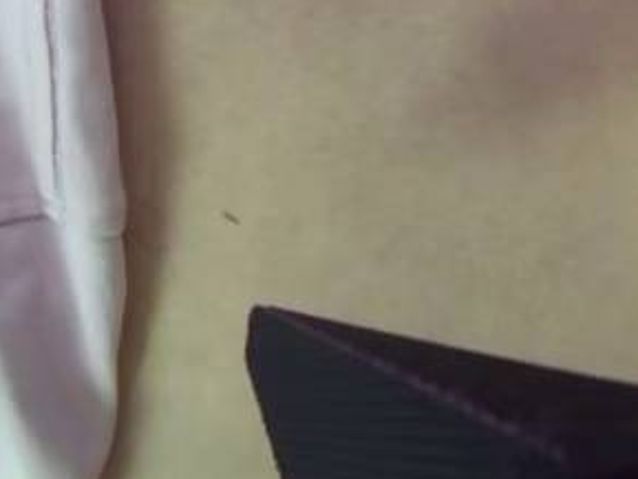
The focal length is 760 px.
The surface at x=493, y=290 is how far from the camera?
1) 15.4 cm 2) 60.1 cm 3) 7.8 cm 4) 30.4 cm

1)

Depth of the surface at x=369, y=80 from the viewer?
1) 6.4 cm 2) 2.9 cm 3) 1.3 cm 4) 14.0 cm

4)

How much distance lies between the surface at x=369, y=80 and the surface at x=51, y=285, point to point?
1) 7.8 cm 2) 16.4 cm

1)

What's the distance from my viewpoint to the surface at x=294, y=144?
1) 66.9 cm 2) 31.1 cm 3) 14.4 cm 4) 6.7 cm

3)

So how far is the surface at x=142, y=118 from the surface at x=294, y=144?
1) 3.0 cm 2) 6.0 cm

1)

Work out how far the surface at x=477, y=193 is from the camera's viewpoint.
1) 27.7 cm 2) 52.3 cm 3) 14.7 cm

3)

